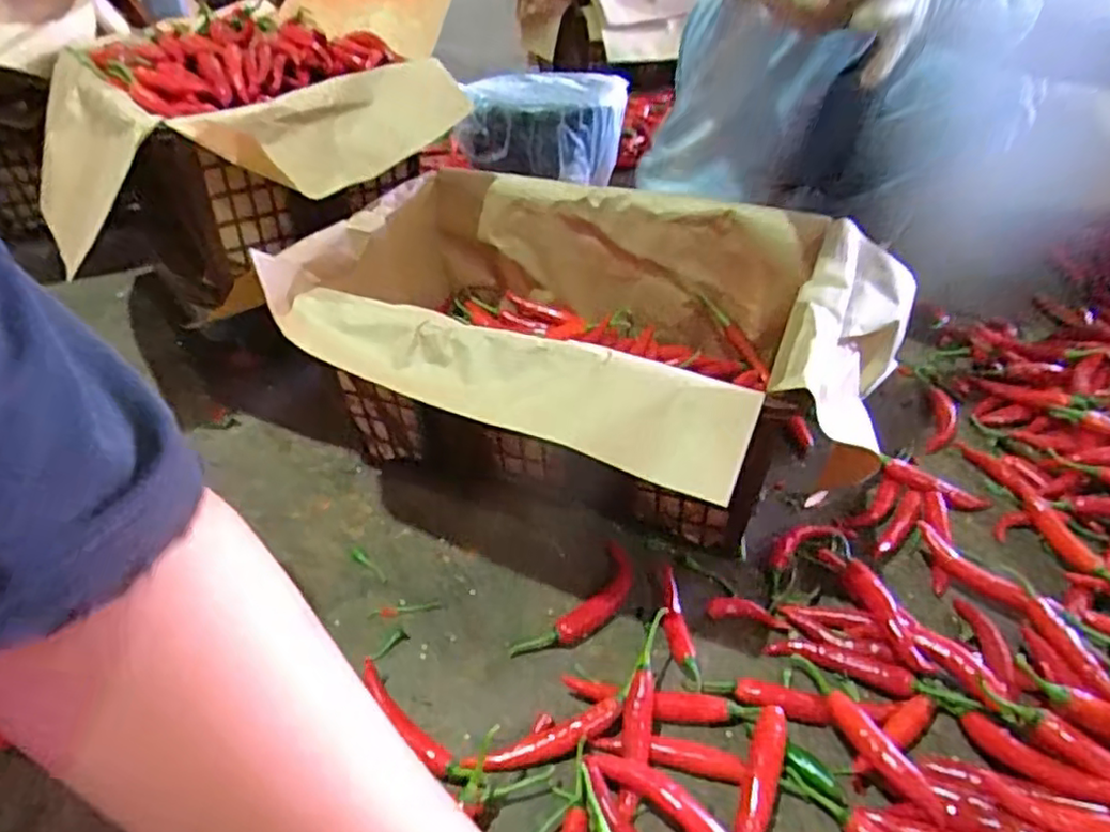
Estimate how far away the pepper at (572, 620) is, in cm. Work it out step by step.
Edge pixels: (622, 548), (514, 657)
Real span ≈ 13.1 cm
Apparent span = √((622 − 514)² + (657 − 548)²) = 153 px
Focal length ≈ 720 px
Depth = focal length × real span / apparent span = 720 × 13.1 / 153 = 61.6 cm
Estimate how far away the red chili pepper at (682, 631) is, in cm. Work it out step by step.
Edge pixels: (662, 568), (696, 683)
Real span ≈ 10.0 cm
Apparent span = √((696 − 662)² + (683 − 568)²) = 120 px
Depth = focal length × real span / apparent span = 720 × 10.0 / 120 = 60.0 cm
